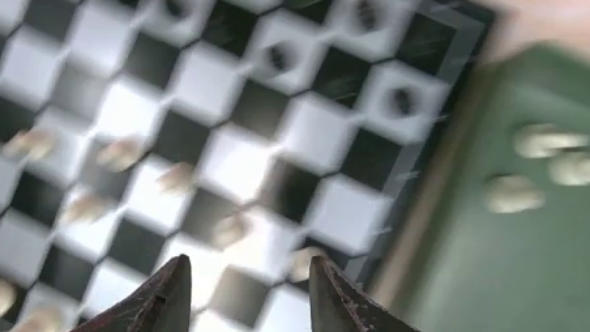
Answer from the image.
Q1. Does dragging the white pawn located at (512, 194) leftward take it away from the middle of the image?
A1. no

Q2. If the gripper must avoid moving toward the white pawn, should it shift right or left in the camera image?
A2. left

